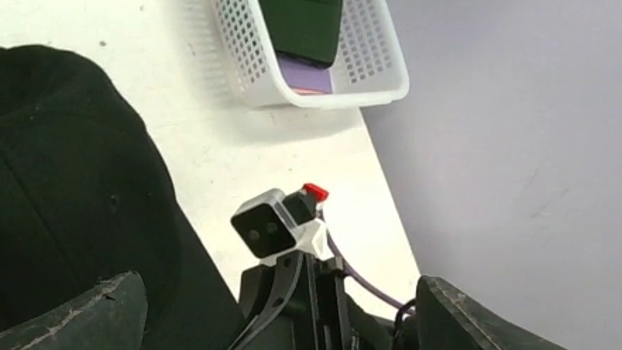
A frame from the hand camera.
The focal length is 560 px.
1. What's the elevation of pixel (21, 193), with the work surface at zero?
25.0 centimetres
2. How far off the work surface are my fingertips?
38.2 centimetres
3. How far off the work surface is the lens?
49.3 centimetres
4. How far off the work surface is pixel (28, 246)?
24.4 centimetres
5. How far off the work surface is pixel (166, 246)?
24.0 centimetres
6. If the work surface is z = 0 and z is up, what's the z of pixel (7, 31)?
0.0 centimetres
